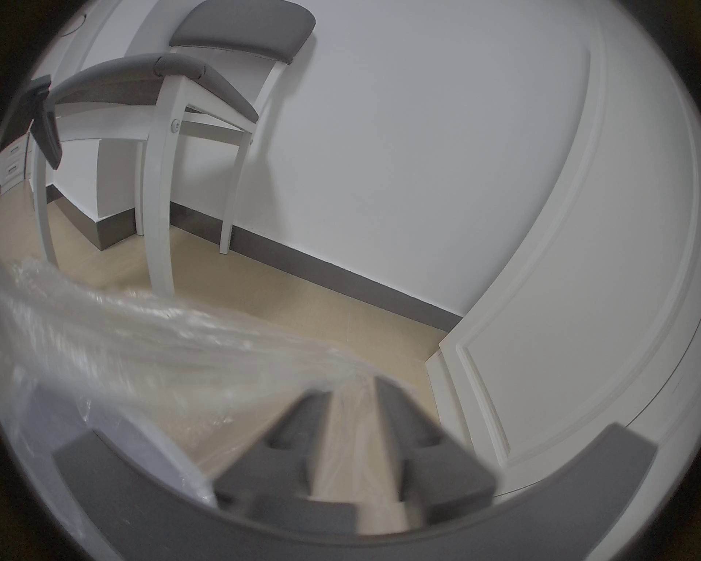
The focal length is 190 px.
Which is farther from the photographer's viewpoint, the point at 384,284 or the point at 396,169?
the point at 384,284

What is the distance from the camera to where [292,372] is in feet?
1.14

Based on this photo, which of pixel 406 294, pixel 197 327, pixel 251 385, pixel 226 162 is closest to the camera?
pixel 251 385

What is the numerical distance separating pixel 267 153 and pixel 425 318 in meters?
0.80

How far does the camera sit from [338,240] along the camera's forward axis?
0.58 meters

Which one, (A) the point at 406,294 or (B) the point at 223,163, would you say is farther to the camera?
(A) the point at 406,294

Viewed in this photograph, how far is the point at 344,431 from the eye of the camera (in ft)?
0.98

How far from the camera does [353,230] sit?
0.56 m

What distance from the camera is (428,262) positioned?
0.61 metres

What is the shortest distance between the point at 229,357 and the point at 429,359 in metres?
0.54

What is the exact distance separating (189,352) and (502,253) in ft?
3.04

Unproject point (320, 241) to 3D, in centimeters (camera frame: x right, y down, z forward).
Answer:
(-9.6, -12.7, 58.4)

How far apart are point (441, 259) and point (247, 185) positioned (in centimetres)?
66.5

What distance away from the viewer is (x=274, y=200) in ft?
1.70

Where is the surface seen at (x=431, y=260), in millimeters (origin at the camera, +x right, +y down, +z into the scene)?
(272, -70, 602)

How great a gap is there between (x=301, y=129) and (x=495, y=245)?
0.72m

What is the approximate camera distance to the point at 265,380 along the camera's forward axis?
0.976ft

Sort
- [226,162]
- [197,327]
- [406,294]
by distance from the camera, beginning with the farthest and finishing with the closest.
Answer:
[406,294] → [226,162] → [197,327]

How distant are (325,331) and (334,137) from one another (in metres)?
0.52

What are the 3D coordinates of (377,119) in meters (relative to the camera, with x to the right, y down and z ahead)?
(0.071, -0.425, 0.397)

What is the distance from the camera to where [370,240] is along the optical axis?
0.58 metres

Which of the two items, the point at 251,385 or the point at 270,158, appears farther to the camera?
the point at 270,158

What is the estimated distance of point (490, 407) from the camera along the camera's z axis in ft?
0.90
